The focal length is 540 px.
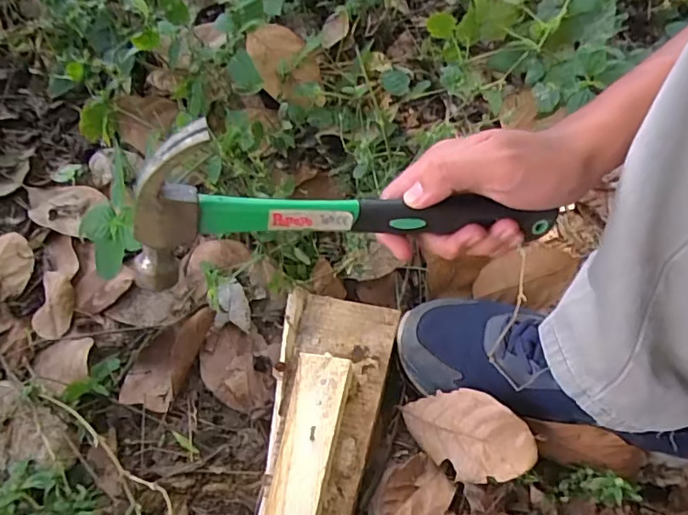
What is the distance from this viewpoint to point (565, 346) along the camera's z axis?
40.9 cm

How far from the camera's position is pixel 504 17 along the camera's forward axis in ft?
2.005

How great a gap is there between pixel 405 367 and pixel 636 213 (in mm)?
241

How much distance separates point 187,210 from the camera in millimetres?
286

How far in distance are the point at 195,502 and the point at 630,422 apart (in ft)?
1.112

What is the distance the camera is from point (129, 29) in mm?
608

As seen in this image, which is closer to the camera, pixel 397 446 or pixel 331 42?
pixel 397 446

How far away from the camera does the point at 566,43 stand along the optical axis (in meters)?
0.653

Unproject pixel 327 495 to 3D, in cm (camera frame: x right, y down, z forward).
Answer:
(-1.3, 18.3, 41.6)

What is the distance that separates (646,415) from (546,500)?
11.9 cm

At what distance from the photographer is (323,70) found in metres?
0.679

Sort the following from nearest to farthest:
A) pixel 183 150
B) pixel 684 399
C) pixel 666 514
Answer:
pixel 183 150 → pixel 684 399 → pixel 666 514

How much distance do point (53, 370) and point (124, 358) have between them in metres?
0.058

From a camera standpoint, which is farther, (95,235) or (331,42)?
(331,42)

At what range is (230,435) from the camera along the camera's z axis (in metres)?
0.469

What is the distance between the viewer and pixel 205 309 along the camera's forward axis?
497 mm

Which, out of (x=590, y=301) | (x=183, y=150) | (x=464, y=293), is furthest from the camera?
(x=464, y=293)

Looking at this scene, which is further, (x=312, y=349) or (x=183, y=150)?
(x=312, y=349)

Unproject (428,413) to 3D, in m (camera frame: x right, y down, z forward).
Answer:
(0.072, 0.132, 0.459)

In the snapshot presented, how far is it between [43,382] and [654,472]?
51.0cm

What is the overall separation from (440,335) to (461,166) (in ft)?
0.673

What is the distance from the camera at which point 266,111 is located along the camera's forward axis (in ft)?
2.152

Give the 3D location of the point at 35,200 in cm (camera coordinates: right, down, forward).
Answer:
(-31.6, -5.9, 55.4)
